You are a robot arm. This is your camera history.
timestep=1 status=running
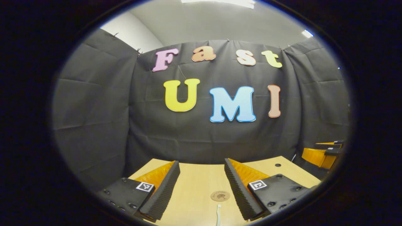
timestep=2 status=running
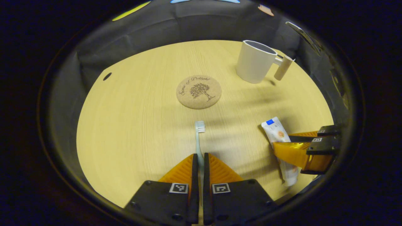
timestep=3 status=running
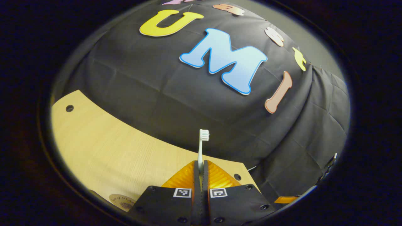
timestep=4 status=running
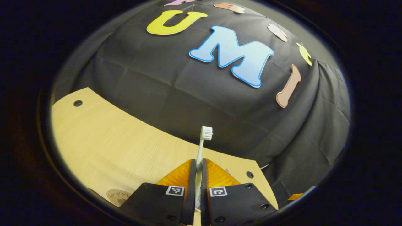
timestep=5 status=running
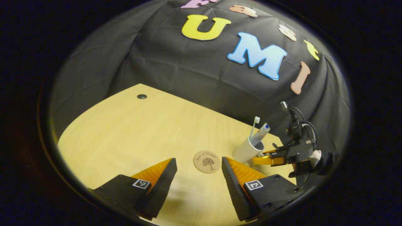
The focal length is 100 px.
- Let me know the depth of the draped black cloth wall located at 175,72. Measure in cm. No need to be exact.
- About 68 centimetres
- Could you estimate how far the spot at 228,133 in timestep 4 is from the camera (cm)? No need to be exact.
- About 56 centimetres
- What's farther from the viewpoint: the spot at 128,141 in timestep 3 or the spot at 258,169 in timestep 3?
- The spot at 258,169 in timestep 3
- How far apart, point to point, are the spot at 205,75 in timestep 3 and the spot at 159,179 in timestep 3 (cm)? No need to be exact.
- About 54 centimetres
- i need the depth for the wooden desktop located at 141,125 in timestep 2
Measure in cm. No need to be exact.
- About 17 centimetres
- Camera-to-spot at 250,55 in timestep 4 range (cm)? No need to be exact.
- About 41 centimetres
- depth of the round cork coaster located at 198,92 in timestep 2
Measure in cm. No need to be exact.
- About 19 centimetres
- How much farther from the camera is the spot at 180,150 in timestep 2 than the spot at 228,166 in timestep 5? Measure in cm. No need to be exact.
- 4 centimetres
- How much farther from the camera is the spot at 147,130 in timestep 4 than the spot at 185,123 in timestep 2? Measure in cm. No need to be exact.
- 18 centimetres
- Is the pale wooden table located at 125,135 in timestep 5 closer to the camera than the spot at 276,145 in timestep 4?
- Yes
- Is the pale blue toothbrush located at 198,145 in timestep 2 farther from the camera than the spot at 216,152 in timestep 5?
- No
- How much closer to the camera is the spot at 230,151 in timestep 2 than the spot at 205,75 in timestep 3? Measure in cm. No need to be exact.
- 32 centimetres
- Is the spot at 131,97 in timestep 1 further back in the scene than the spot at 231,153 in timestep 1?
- Yes
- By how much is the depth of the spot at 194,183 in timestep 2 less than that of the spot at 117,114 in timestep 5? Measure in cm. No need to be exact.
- 22 centimetres
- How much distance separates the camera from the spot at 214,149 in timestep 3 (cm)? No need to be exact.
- About 61 centimetres
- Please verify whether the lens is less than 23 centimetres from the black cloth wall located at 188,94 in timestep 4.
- No
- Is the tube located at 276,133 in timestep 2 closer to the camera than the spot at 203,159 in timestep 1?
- Yes
